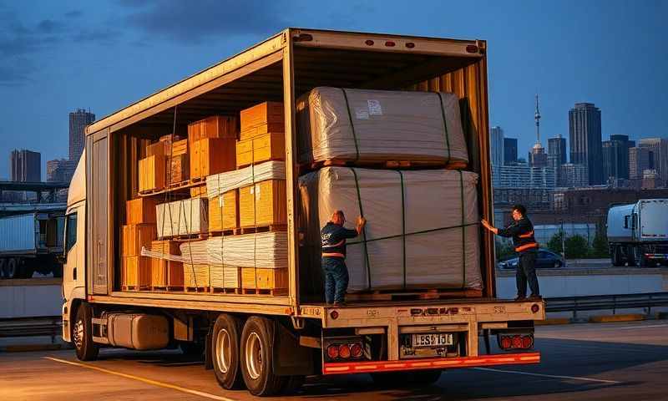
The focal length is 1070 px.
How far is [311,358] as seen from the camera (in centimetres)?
1217

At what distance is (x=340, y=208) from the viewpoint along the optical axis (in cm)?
1169

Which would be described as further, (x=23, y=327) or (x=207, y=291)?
(x=23, y=327)

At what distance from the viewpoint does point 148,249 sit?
16.8 metres

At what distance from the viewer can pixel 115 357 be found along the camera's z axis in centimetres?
2047

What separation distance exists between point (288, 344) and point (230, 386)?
1587 millimetres

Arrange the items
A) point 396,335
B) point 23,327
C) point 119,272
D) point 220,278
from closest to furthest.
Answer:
point 396,335 → point 220,278 → point 119,272 → point 23,327

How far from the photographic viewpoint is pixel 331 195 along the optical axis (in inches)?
458

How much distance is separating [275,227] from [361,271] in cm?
118

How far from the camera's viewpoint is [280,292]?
12.1m

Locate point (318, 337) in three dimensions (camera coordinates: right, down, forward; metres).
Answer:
(-0.17, 1.47, 11.43)

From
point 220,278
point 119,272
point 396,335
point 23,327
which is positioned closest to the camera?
point 396,335

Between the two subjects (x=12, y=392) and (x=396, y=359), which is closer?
(x=396, y=359)

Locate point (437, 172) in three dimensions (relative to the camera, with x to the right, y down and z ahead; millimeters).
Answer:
(1188, -322, 12297)

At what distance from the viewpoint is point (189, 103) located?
50.1 ft

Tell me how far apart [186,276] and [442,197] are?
176 inches

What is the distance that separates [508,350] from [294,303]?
250 cm

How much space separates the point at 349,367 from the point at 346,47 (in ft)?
11.5

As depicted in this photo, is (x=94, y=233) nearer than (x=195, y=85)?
No

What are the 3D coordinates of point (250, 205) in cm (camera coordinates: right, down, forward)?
(-100, 7, 1280)

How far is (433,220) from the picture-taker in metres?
12.1

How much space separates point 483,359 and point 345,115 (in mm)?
3082

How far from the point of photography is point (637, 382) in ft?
44.0
